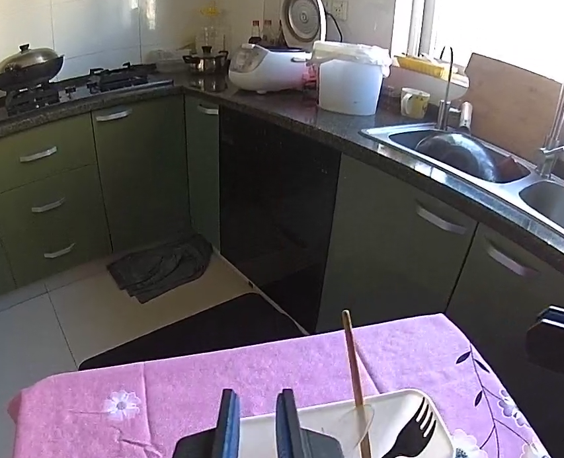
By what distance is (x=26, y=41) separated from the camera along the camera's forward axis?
1497 mm

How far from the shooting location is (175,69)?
188.9 cm

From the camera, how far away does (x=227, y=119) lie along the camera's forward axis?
1.403 meters

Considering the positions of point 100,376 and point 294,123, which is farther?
point 294,123

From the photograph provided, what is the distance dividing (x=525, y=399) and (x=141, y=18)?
2211 mm

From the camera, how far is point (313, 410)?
235mm

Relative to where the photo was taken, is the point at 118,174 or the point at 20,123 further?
the point at 118,174

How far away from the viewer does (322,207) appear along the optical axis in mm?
1146

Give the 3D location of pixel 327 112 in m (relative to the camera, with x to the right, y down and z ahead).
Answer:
(0.141, -0.361, 1.217)

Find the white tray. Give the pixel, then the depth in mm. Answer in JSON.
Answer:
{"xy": [392, 396], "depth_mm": 247}

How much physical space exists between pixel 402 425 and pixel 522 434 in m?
0.271

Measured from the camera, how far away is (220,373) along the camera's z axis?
44.1 cm

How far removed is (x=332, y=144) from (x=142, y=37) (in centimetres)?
143.5

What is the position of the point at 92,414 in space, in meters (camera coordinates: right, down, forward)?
(-0.206, 0.195, 0.374)

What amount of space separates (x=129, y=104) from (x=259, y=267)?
82.9 centimetres

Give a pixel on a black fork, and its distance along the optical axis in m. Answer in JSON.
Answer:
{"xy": [412, 433], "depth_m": 0.235}

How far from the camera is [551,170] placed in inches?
38.77

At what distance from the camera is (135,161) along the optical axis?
1609 mm

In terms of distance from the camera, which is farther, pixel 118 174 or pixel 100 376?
pixel 118 174

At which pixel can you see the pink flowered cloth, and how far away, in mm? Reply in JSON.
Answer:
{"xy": [101, 453], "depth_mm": 334}
